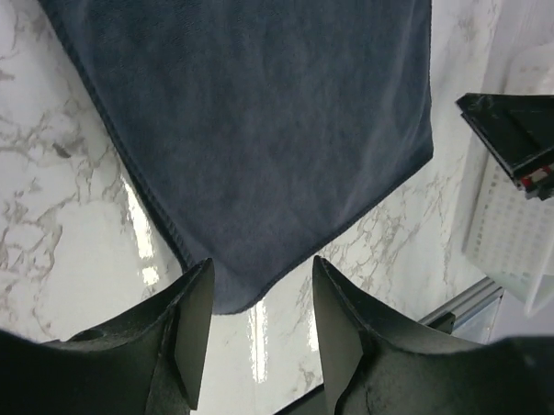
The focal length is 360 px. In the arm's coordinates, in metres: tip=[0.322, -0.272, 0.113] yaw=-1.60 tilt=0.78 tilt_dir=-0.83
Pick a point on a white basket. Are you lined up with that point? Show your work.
White basket: pixel (510, 245)
Where the gripper would land if lowered vertically: (170, 205)
Gap right in the image ~ 0.411 m
Gap up in the image ~ -0.120 m
Image right, in the arm's axes = (cos(yaw), sin(yaw)) = (cos(-1.60), sin(-1.60)) = (-0.029, -1.000)
Image up, in the arm's axes = (-sin(yaw), cos(yaw)) = (1.000, -0.029)
Move = gap right * image right + gap up * image up = 0.411 * (-0.029, -1.000) + (-0.120) * (1.000, -0.029) = (-0.132, -0.408) m
Goal = tip + move = (0.322, -0.272) + (-0.132, -0.408) = (0.190, -0.680) m
Length of the move = sqrt((-0.132)**2 + (-0.408)**2) = 0.429 m
Lined up (within 0.02 m)? 0.429 >= 0.02, so no
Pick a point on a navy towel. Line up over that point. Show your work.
Navy towel: pixel (265, 119)
Where the gripper would land if lowered vertically: (170, 205)
Gap right in the image ~ 0.071 m
Gap up in the image ~ 0.048 m
Image right, in the arm's axes = (cos(yaw), sin(yaw)) = (cos(-1.60), sin(-1.60)) = (-0.029, -1.000)
Image up, in the arm's axes = (-sin(yaw), cos(yaw)) = (1.000, -0.029)
Move = gap right * image right + gap up * image up = 0.071 * (-0.029, -1.000) + 0.048 * (1.000, -0.029) = (0.046, -0.072) m
Goal = tip + move = (0.322, -0.272) + (0.046, -0.072) = (0.368, -0.344) m
Length of the move = sqrt(0.046**2 + (-0.072)**2) = 0.085 m
Lined up before moving (within 0.02 m)? 0.085 >= 0.02, so no
